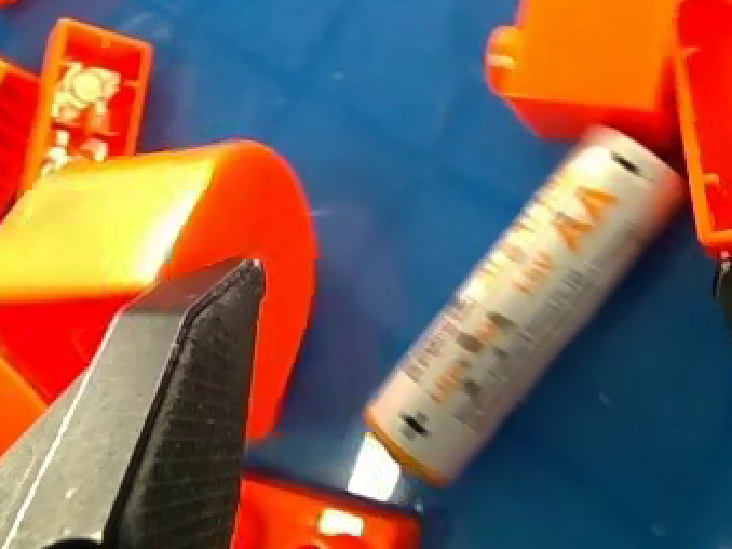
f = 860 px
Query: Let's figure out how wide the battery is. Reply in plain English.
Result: Roughly 15 millimetres.
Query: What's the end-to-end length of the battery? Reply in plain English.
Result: That's around 51 millimetres.
